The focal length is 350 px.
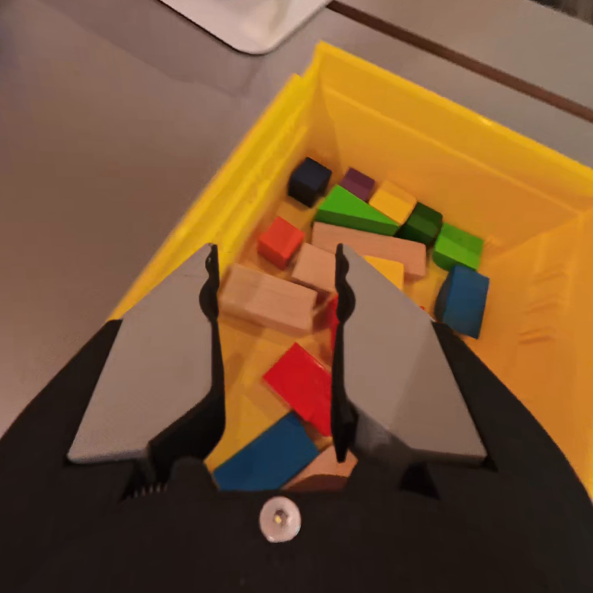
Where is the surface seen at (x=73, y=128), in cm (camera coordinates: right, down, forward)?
(-19.3, -14.6, 28.5)

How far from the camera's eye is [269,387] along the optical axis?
0.25 metres

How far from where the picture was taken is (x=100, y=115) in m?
0.29

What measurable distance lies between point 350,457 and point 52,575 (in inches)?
7.83

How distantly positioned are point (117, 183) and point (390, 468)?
0.967 ft

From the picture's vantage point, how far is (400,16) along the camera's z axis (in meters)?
0.40

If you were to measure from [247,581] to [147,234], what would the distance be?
0.864 ft

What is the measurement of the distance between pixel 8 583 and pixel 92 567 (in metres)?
0.01

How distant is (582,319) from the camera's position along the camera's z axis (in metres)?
0.20

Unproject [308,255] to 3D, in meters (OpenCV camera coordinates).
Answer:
(0.008, -0.030, 0.250)

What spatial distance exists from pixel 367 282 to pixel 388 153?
19.0cm

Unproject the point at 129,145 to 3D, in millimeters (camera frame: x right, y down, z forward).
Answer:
(-145, -132, 289)

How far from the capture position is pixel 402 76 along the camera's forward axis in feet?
1.21

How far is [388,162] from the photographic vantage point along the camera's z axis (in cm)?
26.8

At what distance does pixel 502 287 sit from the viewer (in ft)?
0.89

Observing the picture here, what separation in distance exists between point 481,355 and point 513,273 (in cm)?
6.8

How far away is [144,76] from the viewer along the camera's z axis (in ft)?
1.03

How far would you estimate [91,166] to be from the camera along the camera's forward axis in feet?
0.91
